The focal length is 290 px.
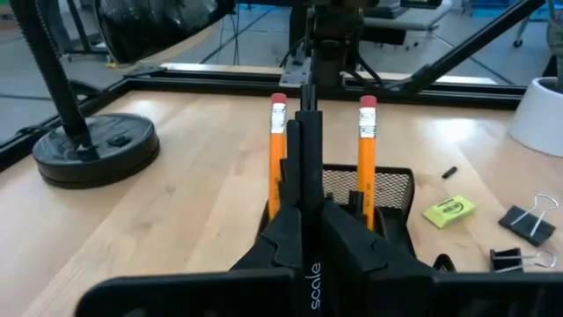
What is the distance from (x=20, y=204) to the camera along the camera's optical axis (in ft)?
0.90

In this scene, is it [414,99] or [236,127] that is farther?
[414,99]

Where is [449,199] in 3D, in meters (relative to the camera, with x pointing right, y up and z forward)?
(0.164, -0.037, 0.279)

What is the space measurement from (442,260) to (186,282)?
0.24 m

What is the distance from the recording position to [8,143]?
334 millimetres

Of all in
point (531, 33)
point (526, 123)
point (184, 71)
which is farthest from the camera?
point (531, 33)

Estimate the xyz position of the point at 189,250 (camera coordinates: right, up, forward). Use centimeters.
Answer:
(-7.7, -7.3, 23.2)

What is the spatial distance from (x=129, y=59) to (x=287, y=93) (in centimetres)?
28.3

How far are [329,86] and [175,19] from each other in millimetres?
302

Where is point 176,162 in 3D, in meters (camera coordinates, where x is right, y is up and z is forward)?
(-0.127, -0.001, 0.335)

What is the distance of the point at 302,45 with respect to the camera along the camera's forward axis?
571 mm

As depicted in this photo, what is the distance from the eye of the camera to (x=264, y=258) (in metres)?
0.06

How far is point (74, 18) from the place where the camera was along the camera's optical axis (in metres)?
3.37

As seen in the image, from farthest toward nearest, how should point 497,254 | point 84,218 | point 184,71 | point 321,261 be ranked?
point 184,71 → point 84,218 → point 497,254 → point 321,261

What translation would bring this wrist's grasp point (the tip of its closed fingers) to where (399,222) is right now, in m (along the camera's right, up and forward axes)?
(0.091, -0.034, 0.137)

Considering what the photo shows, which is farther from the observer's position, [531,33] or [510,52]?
[531,33]

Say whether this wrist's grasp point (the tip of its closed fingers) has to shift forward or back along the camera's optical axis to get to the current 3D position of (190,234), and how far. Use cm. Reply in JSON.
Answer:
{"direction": "forward", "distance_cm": 13.6}

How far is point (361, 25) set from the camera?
0.45m

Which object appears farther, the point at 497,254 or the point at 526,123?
the point at 526,123

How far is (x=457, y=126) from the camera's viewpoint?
41.5cm

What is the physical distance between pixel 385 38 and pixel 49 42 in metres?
0.79

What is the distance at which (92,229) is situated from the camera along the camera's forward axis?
0.815ft

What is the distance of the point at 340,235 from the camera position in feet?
0.25

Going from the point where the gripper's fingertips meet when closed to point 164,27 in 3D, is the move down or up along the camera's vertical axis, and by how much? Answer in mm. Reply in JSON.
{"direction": "up", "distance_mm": 131}

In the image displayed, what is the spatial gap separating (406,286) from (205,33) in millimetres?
258

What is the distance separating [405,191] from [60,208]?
318 millimetres

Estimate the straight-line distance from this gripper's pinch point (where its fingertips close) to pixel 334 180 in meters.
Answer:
0.14
